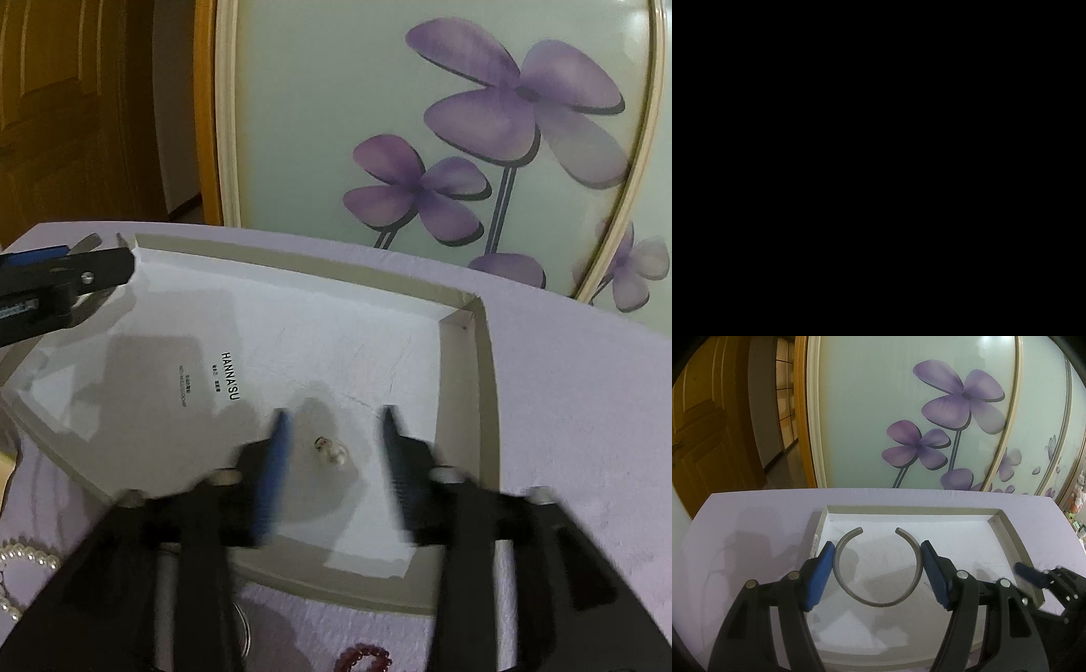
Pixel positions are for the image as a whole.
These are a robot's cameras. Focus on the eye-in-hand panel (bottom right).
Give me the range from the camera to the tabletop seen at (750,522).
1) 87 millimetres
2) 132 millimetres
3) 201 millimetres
3

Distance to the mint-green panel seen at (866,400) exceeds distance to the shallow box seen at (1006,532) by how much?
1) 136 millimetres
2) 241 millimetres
2

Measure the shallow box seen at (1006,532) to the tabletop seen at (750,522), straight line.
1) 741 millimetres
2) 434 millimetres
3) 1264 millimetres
2

